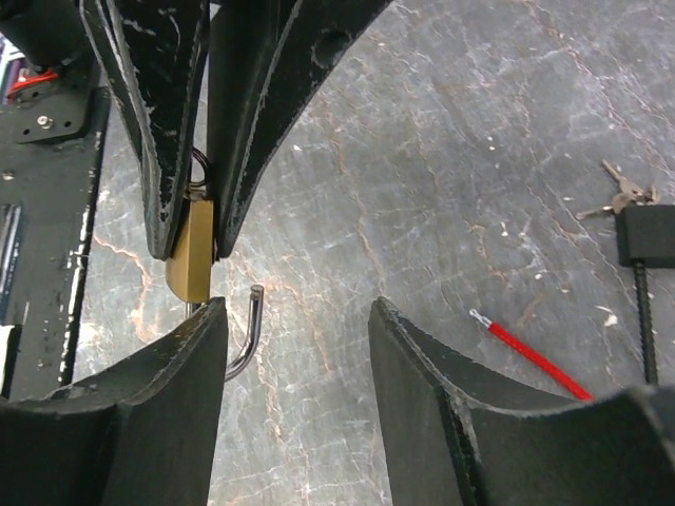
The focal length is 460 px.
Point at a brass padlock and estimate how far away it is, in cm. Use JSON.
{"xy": [189, 264], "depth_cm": 13.2}
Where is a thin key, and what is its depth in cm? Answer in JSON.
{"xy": [630, 189], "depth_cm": 26.4}
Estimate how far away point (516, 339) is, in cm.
24.7
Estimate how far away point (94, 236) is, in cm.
34.1
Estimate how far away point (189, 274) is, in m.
0.132
